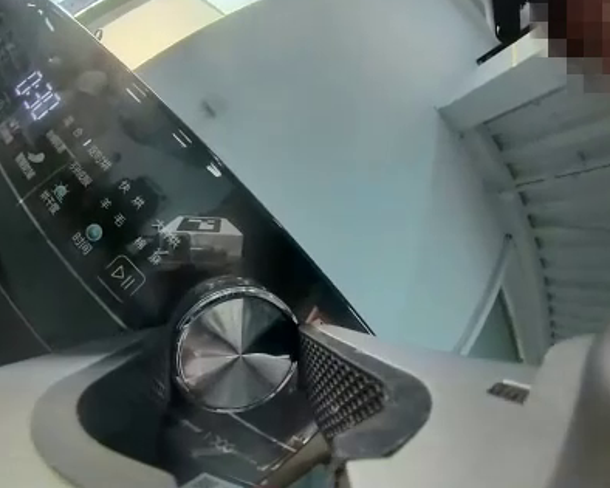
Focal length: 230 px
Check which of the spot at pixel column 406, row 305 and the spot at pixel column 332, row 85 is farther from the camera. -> spot at pixel column 406, row 305
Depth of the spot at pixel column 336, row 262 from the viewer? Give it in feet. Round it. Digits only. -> 3
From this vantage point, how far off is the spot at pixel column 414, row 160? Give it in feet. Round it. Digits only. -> 4
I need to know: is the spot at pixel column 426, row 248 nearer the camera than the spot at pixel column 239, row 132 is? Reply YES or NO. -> NO
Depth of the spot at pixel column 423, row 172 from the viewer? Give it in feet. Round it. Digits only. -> 4
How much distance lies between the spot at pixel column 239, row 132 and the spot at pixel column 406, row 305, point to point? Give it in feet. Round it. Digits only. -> 4
